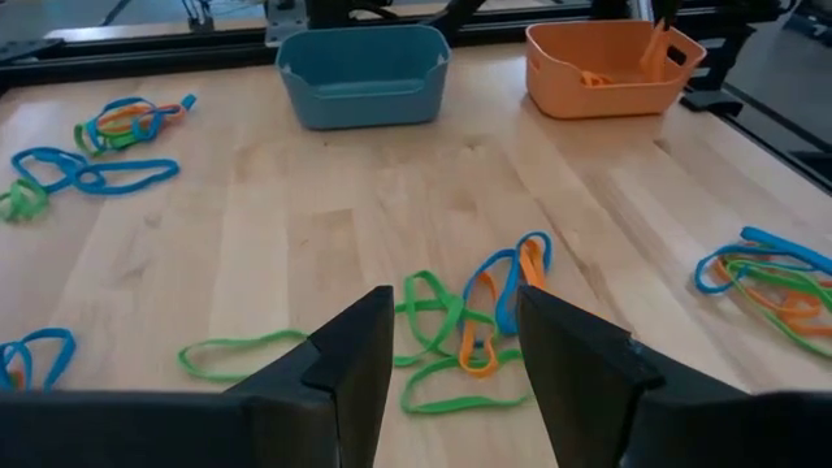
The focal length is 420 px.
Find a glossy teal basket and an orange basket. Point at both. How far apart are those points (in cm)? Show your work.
Glossy teal basket: pixel (362, 73), depth ~ 44.1 cm
Orange basket: pixel (599, 47), depth ~ 44.8 cm
Difference in the image plane ~ 25.5 cm
Depth difference = 44.8 - 44.1 = 0.7 cm
Distance = sqrt(difference in the image plane**2 + depth difference**2) = sqrt(25.5**2 + 0.7**2) = 25.5 cm
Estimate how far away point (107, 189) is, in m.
0.329
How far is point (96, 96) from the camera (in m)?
0.444
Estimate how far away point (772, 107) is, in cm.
206.3
